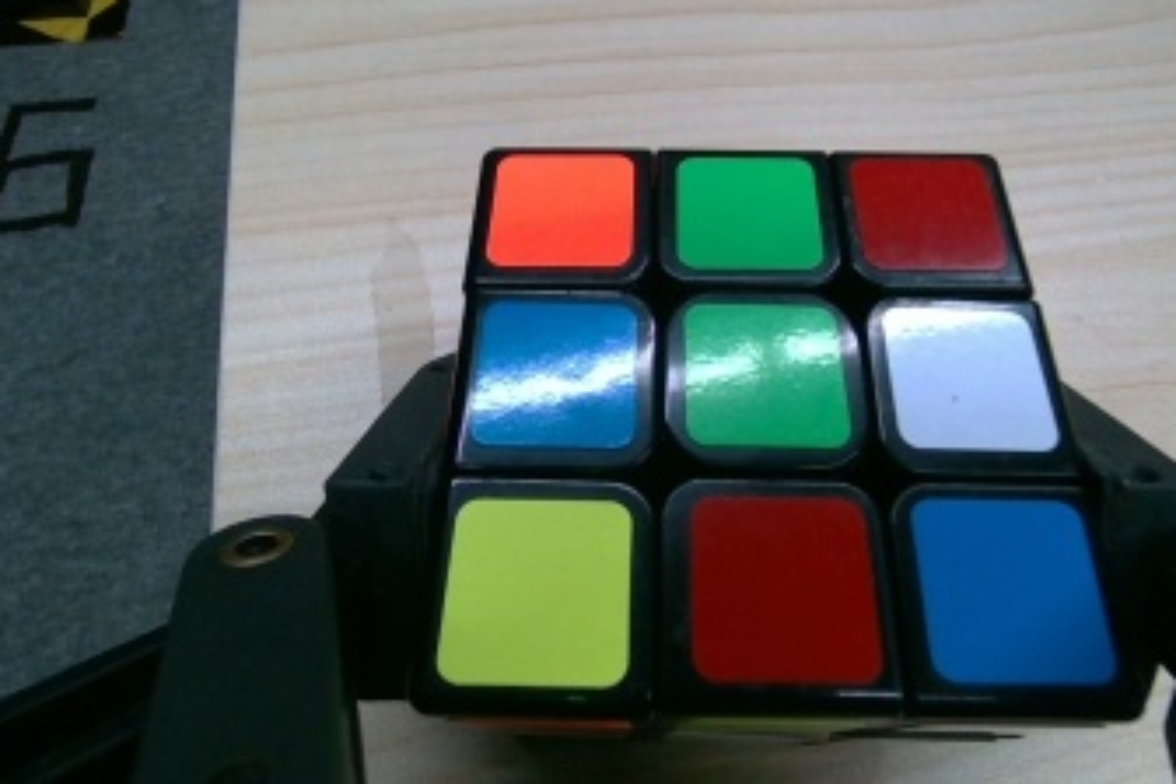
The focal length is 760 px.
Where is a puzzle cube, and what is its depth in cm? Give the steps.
Pixel: (757, 418)
Endpoints: (453, 441), (1072, 441)
Apparent span = 1072 - 453 = 619 px
Actual span ≈ 5.7 cm
Depth = focal length · actual span / apparent span = 760 · 5.7 / 619 = 7.0 cm
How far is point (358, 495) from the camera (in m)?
0.070
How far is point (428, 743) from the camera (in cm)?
10.2
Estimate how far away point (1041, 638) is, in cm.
6.2
